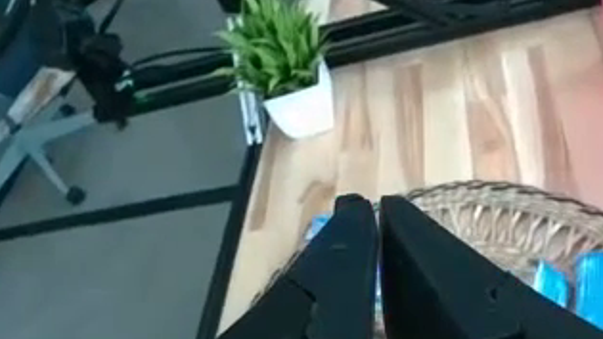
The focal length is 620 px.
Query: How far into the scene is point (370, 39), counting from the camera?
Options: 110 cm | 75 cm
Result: 75 cm
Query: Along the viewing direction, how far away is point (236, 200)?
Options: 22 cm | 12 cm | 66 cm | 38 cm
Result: 66 cm
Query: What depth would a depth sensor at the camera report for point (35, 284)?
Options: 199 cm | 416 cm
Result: 199 cm
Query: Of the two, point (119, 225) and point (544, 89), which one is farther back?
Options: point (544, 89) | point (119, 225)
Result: point (119, 225)
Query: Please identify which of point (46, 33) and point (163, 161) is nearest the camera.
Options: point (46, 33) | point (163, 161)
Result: point (46, 33)
